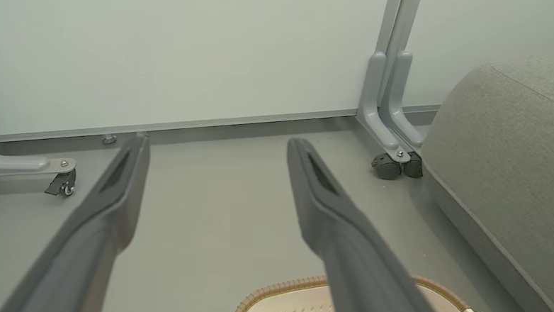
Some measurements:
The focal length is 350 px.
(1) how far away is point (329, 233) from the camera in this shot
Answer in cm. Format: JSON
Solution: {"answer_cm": 8.5}
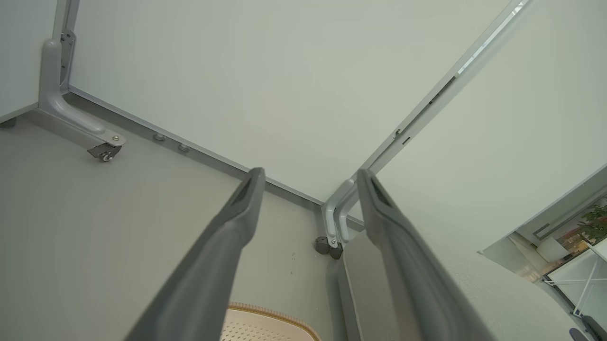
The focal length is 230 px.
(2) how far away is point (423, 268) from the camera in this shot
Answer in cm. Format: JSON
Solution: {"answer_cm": 6.2}
